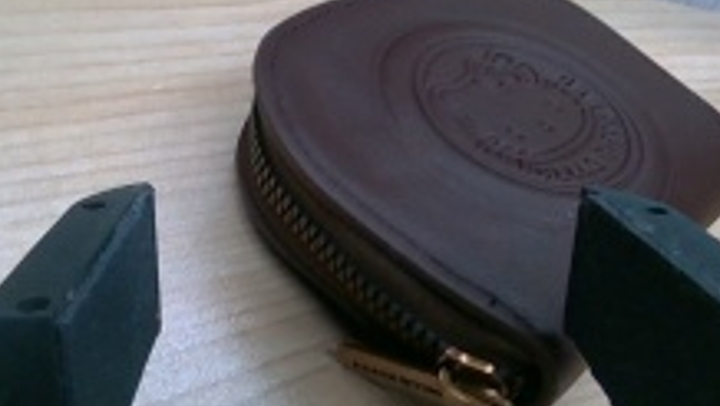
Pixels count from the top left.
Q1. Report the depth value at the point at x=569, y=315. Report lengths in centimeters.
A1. 11 cm

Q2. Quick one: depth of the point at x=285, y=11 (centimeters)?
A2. 19 cm

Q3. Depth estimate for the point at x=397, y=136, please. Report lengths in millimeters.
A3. 131 mm

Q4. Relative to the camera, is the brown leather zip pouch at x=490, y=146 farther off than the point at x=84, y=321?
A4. Yes

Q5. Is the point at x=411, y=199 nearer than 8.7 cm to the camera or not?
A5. No

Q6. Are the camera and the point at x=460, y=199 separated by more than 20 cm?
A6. No

